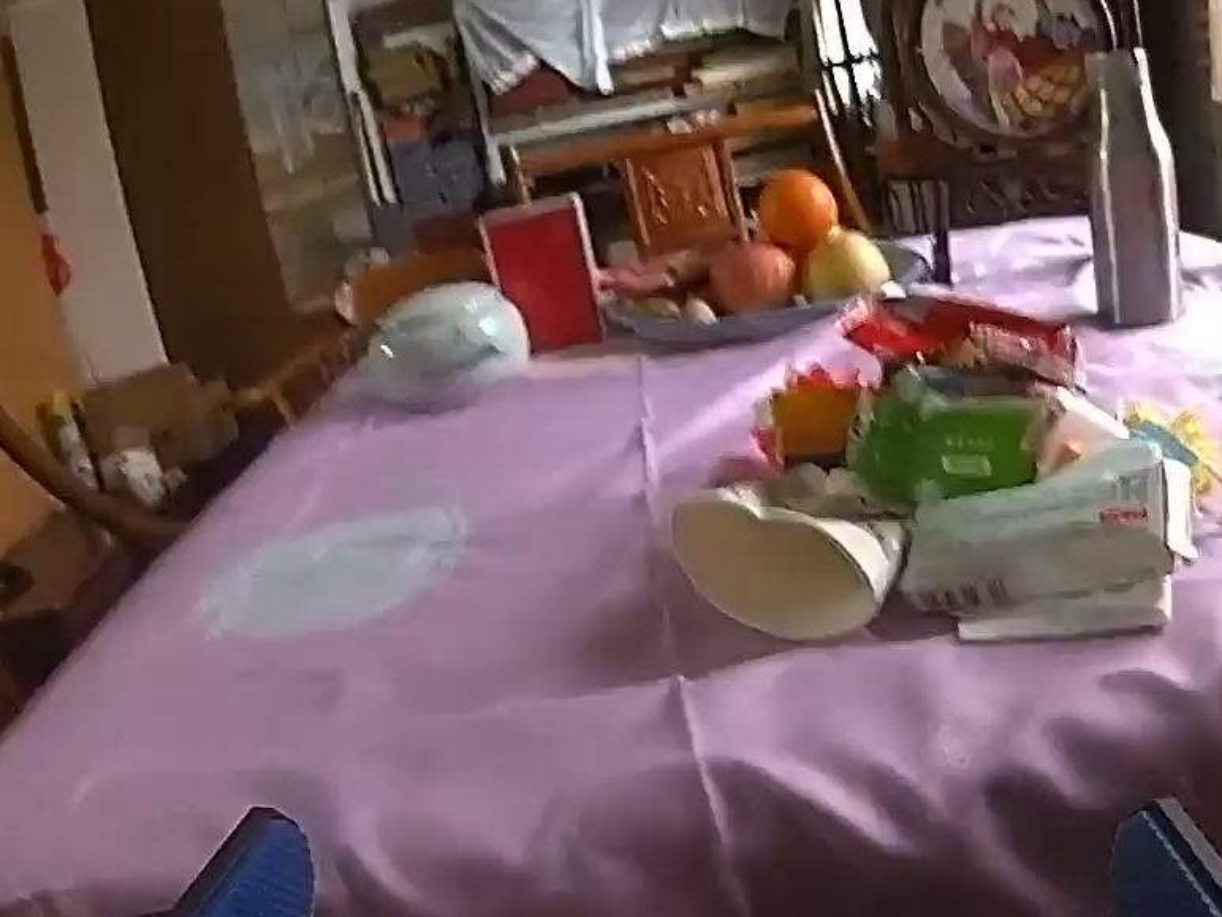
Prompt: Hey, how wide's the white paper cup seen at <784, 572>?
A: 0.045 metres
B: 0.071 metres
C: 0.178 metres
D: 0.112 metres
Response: A

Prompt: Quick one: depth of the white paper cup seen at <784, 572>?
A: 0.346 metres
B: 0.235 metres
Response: A

